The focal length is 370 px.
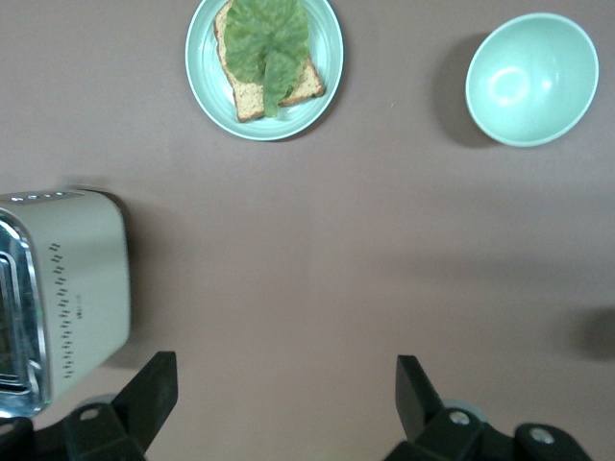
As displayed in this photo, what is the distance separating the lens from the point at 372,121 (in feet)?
1.579

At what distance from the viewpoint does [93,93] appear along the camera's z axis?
51.5cm

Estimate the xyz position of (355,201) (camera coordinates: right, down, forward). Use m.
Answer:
(0.060, -0.045, 0.506)

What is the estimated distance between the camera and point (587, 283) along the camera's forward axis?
1.617 ft

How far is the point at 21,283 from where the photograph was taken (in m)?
0.385

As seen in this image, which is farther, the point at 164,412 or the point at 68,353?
the point at 68,353

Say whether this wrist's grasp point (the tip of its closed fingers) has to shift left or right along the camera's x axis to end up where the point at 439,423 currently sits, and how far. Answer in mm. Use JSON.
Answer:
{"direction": "right", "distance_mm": 46}

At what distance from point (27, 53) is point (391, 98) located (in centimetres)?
50.4

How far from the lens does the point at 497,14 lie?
0.440 m

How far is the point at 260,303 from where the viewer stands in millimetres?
554

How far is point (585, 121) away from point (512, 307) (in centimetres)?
25.4

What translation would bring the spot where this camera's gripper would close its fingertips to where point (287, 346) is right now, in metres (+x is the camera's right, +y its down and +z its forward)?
(-0.024, 0.107, 0.399)

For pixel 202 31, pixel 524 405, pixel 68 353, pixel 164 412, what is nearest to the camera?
pixel 164 412

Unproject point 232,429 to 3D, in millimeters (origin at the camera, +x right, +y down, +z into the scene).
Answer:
(-129, 320, 607)

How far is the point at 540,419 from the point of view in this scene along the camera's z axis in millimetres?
541

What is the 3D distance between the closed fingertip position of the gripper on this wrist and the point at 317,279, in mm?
372

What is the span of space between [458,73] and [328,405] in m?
0.506

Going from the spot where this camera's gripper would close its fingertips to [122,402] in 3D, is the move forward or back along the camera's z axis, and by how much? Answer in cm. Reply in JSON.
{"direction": "back", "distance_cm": 4.9}

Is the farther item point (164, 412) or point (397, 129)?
point (397, 129)

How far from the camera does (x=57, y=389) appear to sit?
430 millimetres

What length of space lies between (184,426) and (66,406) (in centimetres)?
21.1

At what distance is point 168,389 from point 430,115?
0.442 meters

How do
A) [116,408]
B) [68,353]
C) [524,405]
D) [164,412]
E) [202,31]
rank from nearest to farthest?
[116,408] < [164,412] < [68,353] < [202,31] < [524,405]

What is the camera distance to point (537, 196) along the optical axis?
477mm

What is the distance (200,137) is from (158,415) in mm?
438

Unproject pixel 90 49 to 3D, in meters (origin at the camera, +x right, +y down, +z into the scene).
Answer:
(-0.299, -0.252, 0.503)

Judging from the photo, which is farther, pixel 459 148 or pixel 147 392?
pixel 459 148
